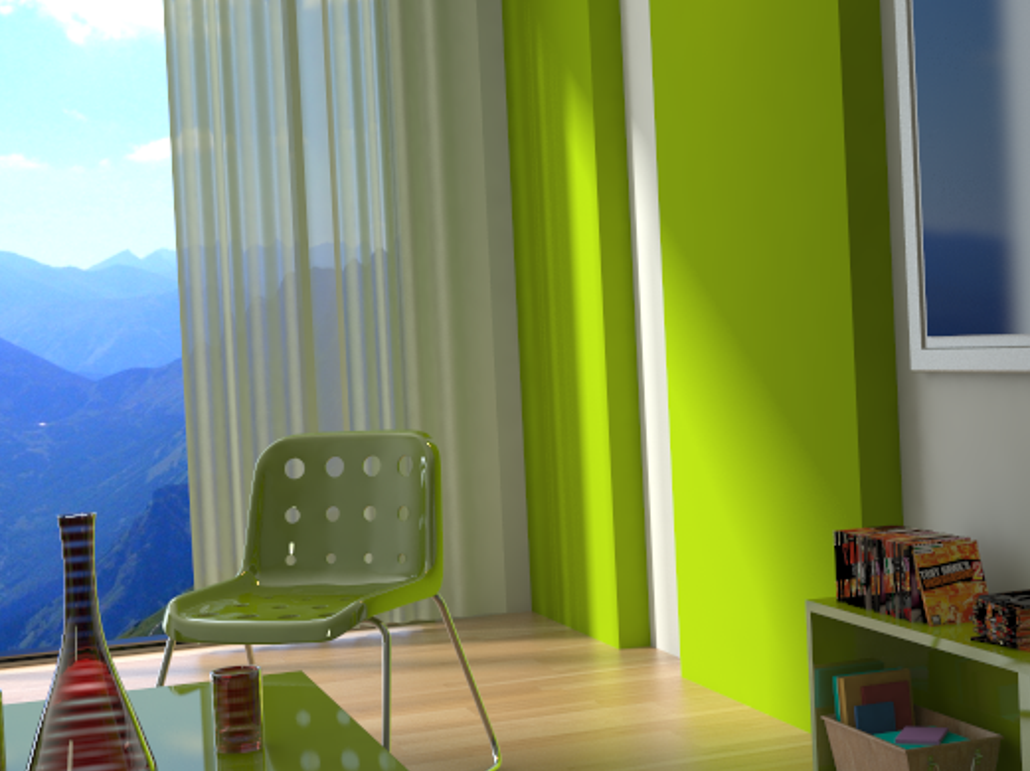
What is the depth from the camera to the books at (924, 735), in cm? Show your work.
Opposite edges: (874, 736), (963, 737)
True size across the line of sight ≈ 17.4 cm
Apparent size = √((963 − 874)² + (737 − 736)²) = 89 px
Focal length ≈ 1750 px
Depth = focal length × true size ÷ apparent size = 1750 × 17.4 ÷ 89 = 342.1 cm
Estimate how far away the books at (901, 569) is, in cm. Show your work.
Opposite edges: (835, 565), (985, 581)
True size across the line of sight ≈ 29.7 cm
Apparent size = √((985 − 835)² + (581 − 565)²) = 151 px
Depth = focal length × true size ÷ apparent size = 1750 × 29.7 ÷ 151 = 344.2 cm
